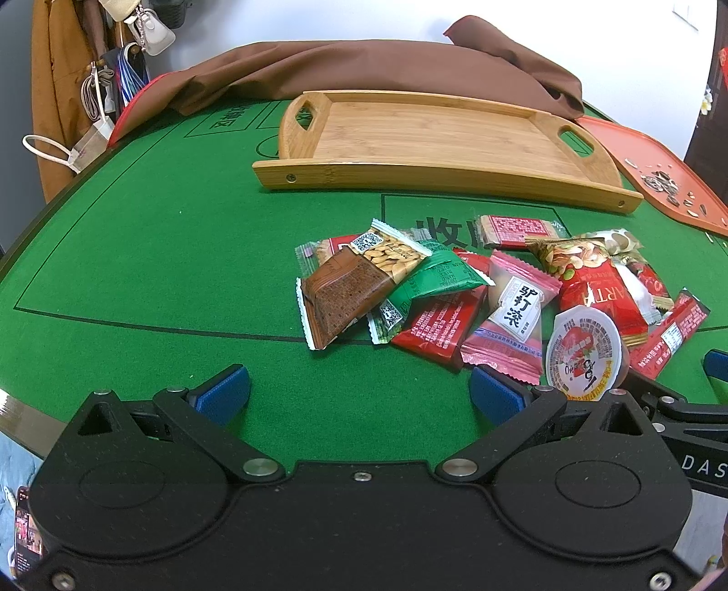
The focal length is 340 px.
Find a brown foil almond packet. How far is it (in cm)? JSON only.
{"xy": [365, 272], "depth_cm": 17.2}
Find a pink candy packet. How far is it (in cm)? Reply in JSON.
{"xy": [506, 341], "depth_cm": 15.5}
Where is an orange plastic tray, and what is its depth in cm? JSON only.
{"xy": [623, 142], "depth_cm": 45.2}
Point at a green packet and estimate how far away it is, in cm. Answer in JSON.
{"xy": [443, 273], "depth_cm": 16.3}
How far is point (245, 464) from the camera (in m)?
0.060
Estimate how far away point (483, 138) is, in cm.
35.1
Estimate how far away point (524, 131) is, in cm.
38.9
